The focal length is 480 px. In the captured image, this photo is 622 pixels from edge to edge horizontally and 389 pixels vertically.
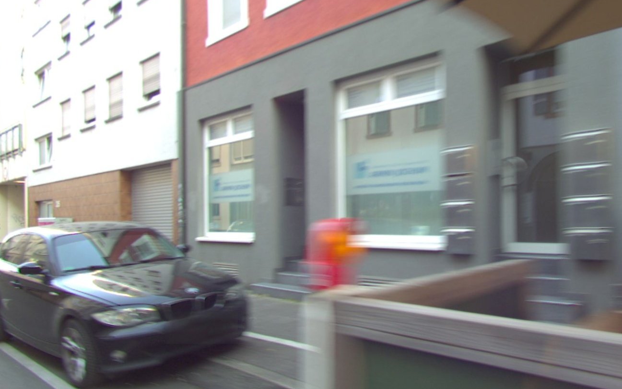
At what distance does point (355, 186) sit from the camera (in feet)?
24.4

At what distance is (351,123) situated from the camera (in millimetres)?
7752

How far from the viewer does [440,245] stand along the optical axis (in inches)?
242

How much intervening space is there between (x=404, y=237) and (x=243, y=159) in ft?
14.6

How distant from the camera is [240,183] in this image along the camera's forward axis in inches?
377

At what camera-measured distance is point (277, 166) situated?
858cm

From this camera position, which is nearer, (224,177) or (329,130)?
(329,130)

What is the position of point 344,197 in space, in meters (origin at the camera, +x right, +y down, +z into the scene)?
(0.54, 0.05, 7.45)

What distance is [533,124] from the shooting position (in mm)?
5780

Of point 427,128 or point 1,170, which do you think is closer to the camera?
point 427,128

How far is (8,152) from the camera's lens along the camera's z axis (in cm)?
2169

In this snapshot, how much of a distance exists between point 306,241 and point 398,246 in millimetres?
2721

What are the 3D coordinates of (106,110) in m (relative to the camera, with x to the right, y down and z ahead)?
(-5.79, -2.31, 14.46)

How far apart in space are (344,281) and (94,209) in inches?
414

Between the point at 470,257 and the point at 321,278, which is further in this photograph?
the point at 321,278

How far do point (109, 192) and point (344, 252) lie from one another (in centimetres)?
927

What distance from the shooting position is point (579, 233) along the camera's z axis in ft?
15.2

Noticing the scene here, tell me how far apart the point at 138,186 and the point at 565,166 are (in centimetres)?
1135

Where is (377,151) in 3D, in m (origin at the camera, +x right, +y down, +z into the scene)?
(1.05, -0.66, 7.46)

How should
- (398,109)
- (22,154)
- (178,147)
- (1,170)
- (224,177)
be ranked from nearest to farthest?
(398,109)
(224,177)
(178,147)
(22,154)
(1,170)

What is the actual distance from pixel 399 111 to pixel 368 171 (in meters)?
1.02

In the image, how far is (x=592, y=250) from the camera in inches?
179

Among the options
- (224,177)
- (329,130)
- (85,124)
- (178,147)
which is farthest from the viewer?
(85,124)
